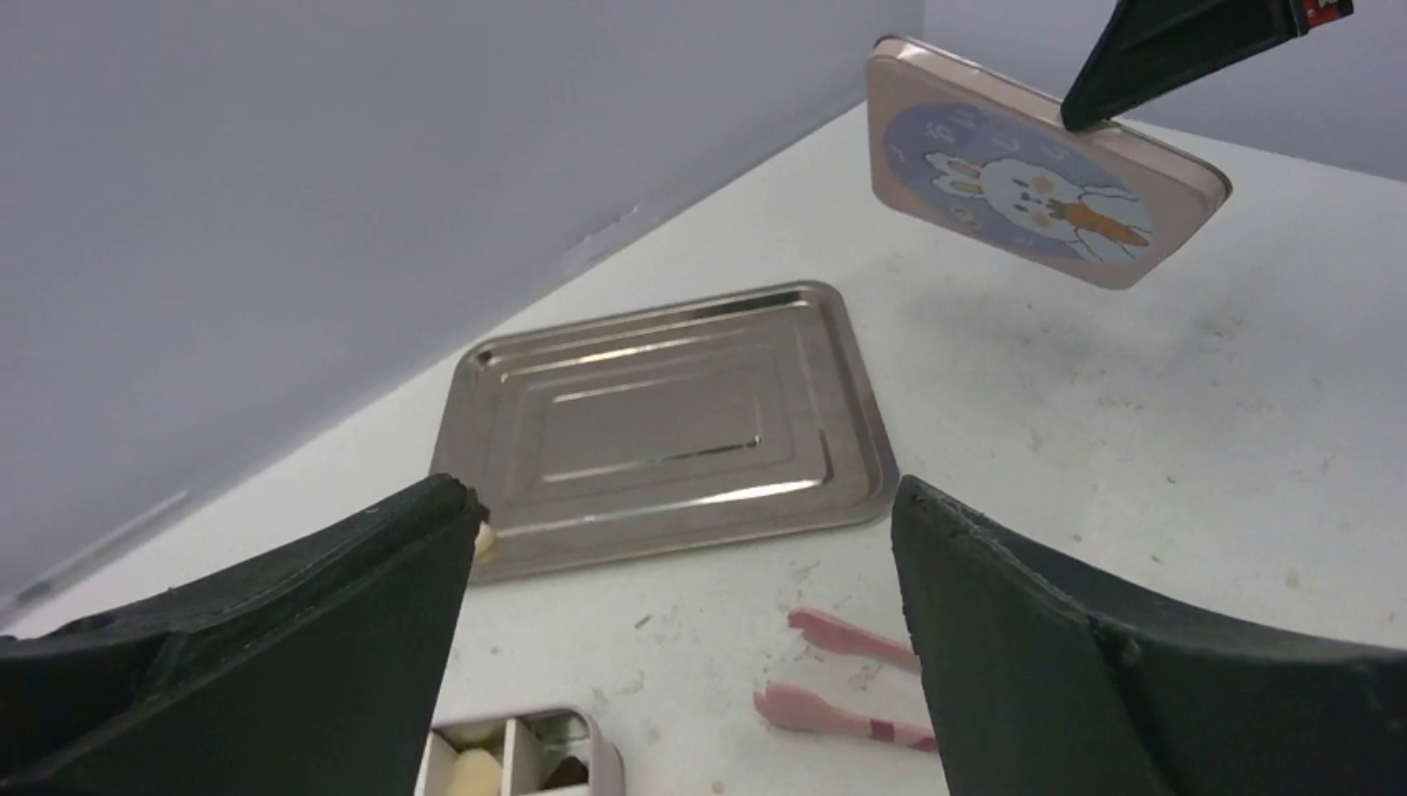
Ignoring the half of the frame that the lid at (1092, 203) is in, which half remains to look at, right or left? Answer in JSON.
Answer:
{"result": "left"}
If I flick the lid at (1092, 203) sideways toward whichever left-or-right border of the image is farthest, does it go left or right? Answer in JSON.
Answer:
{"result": "left"}
